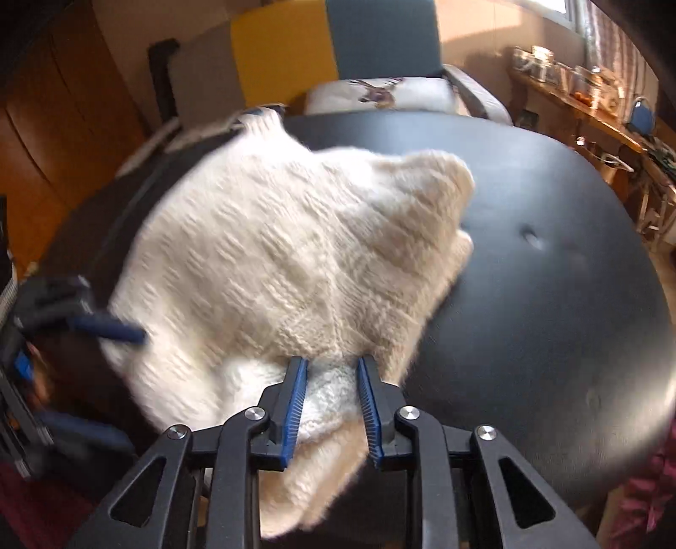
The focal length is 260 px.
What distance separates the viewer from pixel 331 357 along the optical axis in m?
0.110

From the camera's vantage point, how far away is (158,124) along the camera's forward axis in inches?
42.40

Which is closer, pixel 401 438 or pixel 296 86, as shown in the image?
pixel 401 438

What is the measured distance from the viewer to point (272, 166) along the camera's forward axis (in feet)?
0.514

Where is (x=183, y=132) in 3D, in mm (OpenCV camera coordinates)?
(-687, -757, 888)

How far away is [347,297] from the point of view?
11.6 cm

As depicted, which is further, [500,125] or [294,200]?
[500,125]

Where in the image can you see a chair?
(330, 51)

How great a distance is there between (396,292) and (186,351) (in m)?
0.111

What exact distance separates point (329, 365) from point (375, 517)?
9.4 cm

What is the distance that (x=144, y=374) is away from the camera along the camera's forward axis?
0.355 ft

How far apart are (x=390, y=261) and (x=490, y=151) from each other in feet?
0.936

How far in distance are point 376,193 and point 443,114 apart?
1.211 ft

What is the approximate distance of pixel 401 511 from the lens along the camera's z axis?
102mm

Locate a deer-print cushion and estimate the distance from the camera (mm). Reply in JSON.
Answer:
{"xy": [380, 91], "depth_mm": 582}

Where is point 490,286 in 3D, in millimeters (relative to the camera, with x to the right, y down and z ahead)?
(114, -7, 163)

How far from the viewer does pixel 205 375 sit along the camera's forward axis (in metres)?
0.119

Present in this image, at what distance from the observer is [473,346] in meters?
0.144

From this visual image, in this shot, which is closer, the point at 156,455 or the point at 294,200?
the point at 156,455
